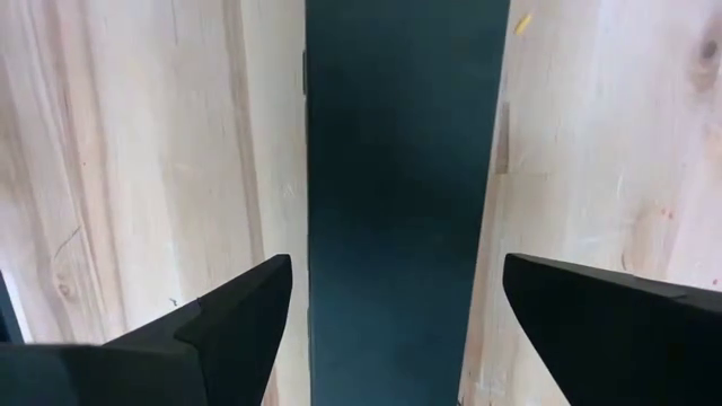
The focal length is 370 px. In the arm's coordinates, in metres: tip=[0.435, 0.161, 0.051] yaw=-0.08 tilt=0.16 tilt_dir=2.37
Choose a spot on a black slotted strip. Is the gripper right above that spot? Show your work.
Black slotted strip: at (402, 169)
Where the gripper would land: (397, 263)
Error right in the picture: about 0.001 m
Error up in the picture: about 0.029 m
Picture right, in the arm's axes = (cos(yaw), sin(yaw)) = (cos(-0.08), sin(-0.08)) = (0.997, -0.080)
Picture up, in the arm's axes = (-sin(yaw), cos(yaw)) = (0.080, 0.997)
Move = error right * picture right + error up * picture up = 0.001 * (0.997, -0.080) + 0.029 * (0.080, 0.997) = (0.003, 0.029) m
Goal = tip + move = (0.435, 0.161) + (0.003, 0.029) = (0.438, 0.190) m
Length of the move = sqrt(0.003^2 + 0.029^2) = 0.029 m
Lined up (within 0.02 m)? 0.029 >= 0.02, so no
